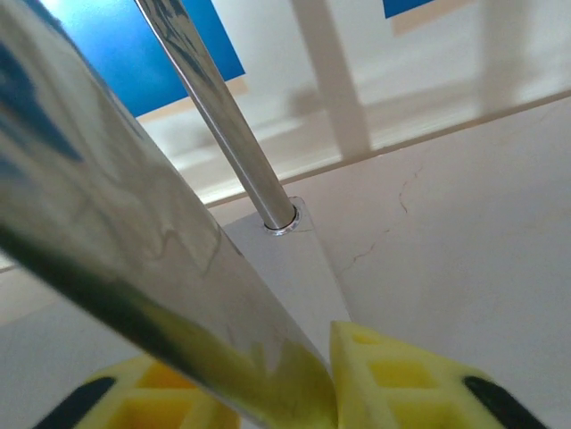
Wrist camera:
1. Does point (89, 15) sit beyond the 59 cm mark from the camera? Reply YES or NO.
NO
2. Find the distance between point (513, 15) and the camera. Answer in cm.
roughly 28.2 cm
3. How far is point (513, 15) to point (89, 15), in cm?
roughly 33.7 cm
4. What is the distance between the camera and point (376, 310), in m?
roughly 0.261 m
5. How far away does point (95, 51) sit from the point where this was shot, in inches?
roughly 11.4 in
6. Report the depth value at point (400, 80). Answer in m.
roughly 0.319 m
